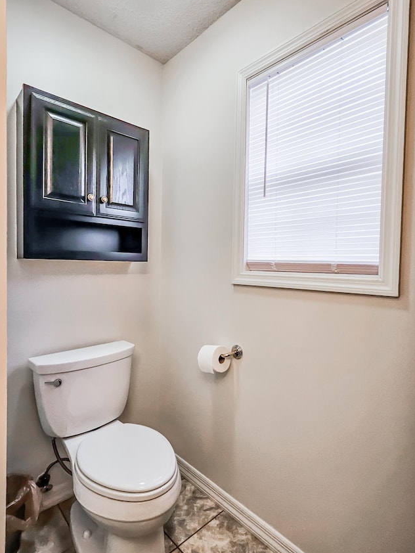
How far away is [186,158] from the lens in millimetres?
1822

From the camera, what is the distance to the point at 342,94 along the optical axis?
3.85ft

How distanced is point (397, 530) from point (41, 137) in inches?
80.5

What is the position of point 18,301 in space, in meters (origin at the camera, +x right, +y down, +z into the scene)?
(-0.92, 0.12, 1.48)

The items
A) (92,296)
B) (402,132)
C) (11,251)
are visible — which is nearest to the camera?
(402,132)

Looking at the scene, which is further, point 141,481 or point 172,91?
point 172,91

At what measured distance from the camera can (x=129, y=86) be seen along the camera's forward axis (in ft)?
6.03

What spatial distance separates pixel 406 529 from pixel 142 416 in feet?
4.81

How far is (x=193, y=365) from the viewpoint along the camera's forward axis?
5.93ft

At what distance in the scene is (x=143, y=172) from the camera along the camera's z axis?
1.73 meters

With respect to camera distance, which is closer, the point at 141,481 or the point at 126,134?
the point at 141,481

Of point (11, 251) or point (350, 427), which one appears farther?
point (11, 251)

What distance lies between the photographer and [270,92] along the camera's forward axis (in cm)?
141

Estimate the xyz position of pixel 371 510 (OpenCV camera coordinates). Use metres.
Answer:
(0.58, 0.83, 1.09)

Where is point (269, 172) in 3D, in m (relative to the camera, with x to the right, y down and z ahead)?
(0.29, -0.49, 1.43)

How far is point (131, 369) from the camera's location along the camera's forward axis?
1.85 metres

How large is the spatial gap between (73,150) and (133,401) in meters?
1.50

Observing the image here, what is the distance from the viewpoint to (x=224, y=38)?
1.59 metres

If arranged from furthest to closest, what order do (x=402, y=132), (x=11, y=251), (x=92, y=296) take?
(x=92, y=296) > (x=11, y=251) > (x=402, y=132)

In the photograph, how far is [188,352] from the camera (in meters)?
1.85

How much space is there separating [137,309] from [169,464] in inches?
36.9

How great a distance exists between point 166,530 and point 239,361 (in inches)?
34.2

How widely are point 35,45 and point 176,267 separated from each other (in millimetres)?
1329
